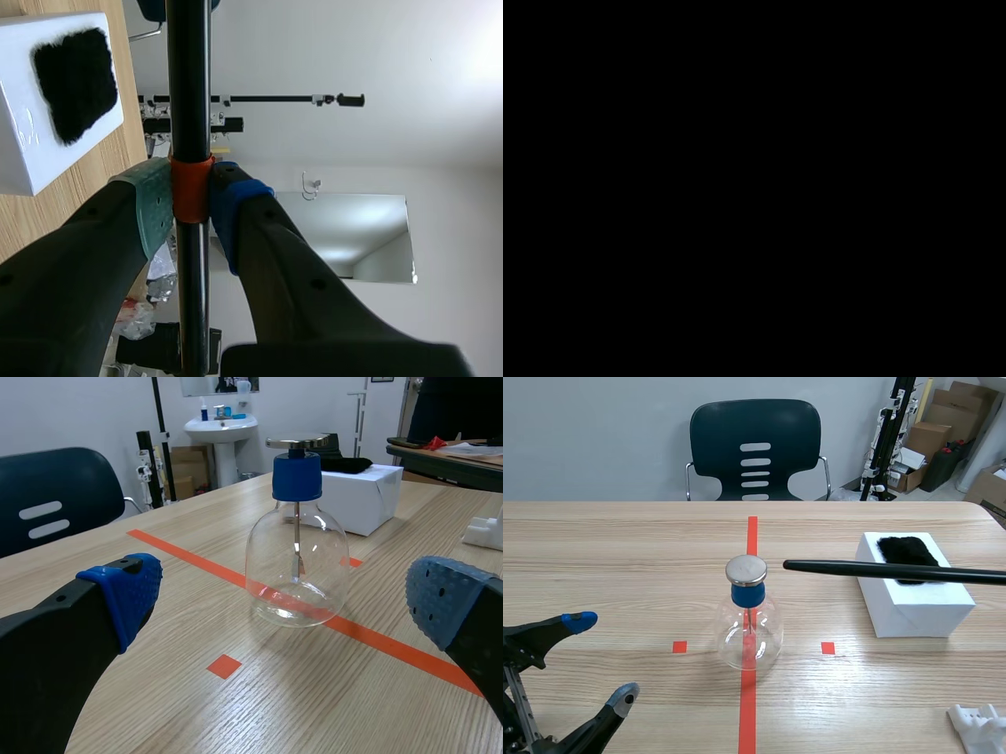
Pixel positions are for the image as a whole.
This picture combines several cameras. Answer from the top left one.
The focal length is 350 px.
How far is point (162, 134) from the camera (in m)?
2.152
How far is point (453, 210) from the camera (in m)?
2.315
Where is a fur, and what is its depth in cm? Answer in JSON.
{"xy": [75, 84], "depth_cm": 27.0}
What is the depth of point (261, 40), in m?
1.590
